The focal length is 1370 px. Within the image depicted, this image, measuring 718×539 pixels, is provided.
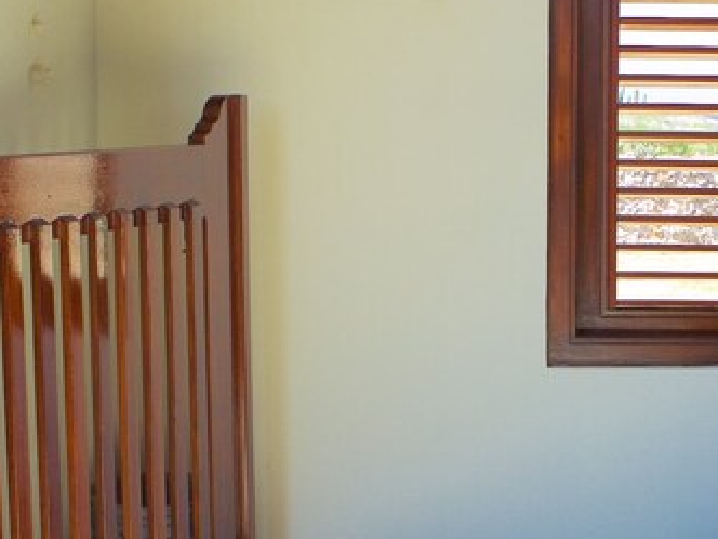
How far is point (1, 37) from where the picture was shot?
3.03 metres

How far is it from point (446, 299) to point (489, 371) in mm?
218

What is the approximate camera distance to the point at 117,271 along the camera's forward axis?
116 inches

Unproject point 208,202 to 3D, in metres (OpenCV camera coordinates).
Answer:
(-0.34, -0.16, 3.28)

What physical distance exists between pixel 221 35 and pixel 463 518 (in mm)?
1387

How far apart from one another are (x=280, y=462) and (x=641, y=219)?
113 centimetres

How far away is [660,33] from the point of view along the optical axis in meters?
3.45

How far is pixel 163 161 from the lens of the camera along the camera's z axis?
122 inches

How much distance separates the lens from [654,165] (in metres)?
3.48

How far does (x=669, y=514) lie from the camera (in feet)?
11.5

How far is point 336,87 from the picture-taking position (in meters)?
3.53

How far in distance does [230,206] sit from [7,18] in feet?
2.21

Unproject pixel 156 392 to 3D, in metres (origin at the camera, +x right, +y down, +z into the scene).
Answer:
(-0.43, 0.27, 3.06)

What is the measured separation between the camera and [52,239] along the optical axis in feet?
9.05

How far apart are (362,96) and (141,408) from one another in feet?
3.33

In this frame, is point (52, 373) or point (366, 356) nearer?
point (52, 373)

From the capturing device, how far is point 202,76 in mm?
3567

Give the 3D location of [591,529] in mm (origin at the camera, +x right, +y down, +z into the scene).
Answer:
(610, 679, 3533)

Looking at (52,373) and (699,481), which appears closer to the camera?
(52,373)

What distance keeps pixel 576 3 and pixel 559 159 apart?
15.6 inches
